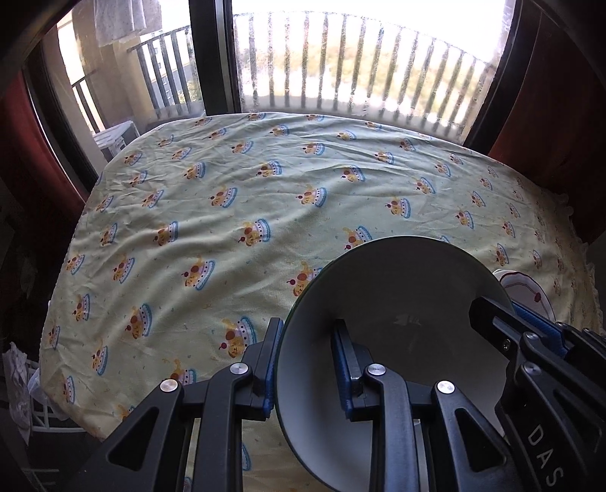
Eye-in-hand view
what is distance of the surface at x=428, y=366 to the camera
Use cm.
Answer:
11.8 cm, roughly.
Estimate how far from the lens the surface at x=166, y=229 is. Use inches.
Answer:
It's roughly 9.9 in from the lens.
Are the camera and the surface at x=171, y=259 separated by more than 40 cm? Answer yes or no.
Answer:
No
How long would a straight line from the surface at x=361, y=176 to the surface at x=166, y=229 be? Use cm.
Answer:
My estimate is 27.0 cm.
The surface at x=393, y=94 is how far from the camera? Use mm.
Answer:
About 490 mm from the camera.
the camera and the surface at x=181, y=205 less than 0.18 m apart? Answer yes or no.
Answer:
No
